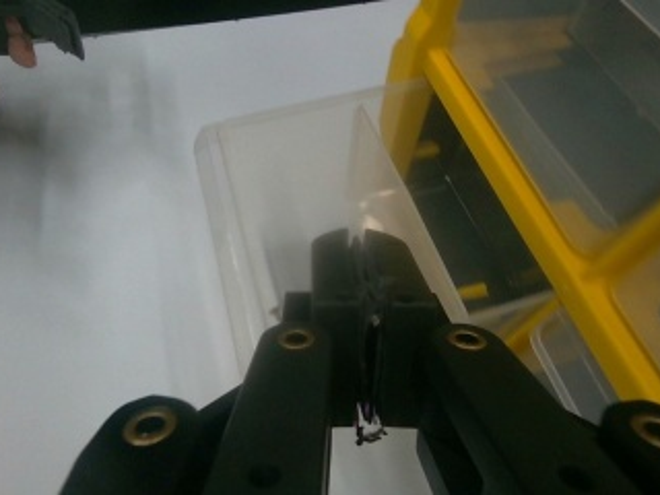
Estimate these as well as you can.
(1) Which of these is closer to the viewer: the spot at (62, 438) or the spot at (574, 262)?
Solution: The spot at (574, 262).
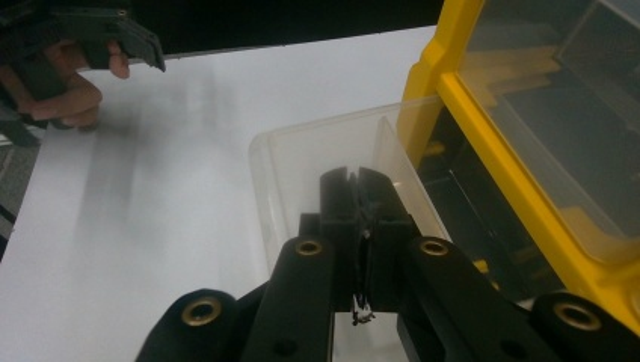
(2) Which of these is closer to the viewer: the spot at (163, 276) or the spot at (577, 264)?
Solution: The spot at (577, 264).
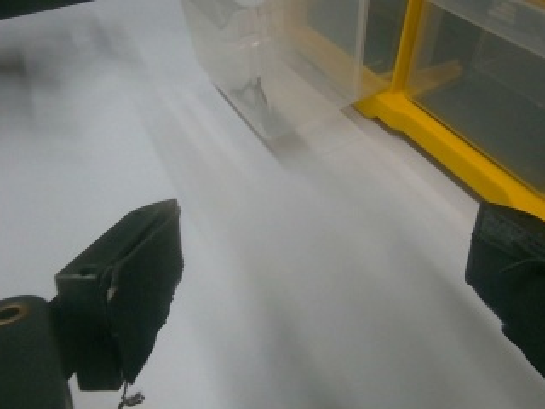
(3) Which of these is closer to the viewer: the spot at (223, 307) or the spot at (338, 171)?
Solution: The spot at (223, 307).
